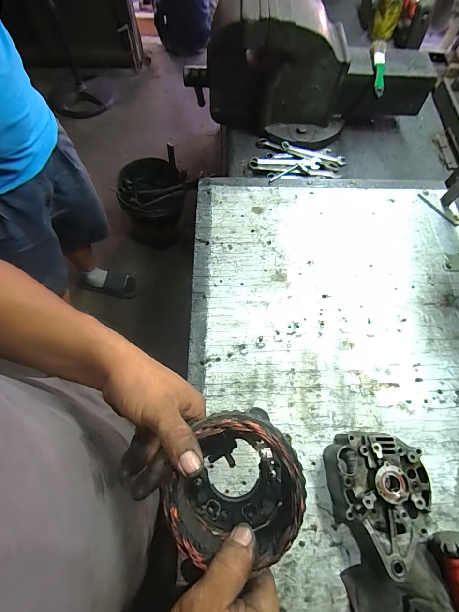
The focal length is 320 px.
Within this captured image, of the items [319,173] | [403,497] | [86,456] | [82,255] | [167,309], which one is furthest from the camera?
[167,309]

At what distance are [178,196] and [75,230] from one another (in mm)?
447

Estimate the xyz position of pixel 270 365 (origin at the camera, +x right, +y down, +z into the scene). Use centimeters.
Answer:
(7.2, 10.2, 56.2)

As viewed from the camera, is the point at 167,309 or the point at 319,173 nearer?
the point at 319,173

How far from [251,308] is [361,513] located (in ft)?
1.136

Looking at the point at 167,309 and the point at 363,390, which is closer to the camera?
the point at 363,390

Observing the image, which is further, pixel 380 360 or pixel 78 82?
pixel 78 82

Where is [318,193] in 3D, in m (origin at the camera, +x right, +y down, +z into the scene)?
(0.209, -0.267, 0.738)

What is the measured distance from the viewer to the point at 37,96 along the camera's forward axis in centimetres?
70.1

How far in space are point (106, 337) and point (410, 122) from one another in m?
1.033

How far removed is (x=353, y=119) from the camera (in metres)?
0.857

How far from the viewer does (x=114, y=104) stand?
1873 mm

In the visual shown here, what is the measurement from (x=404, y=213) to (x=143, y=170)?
1.182 m

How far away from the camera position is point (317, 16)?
0.668 m

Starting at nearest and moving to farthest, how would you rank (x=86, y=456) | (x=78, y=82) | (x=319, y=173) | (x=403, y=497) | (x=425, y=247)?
1. (x=86, y=456)
2. (x=403, y=497)
3. (x=425, y=247)
4. (x=319, y=173)
5. (x=78, y=82)

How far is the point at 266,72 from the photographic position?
2.318 ft

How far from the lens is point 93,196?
1.011 meters

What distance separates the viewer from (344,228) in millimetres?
693

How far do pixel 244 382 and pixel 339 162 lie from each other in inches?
24.70

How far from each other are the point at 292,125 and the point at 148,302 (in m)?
1.025

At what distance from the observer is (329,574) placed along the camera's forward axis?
1.484ft

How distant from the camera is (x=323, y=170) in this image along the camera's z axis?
793mm

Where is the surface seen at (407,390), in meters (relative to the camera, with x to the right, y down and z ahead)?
(0.305, 0.143, 0.552)
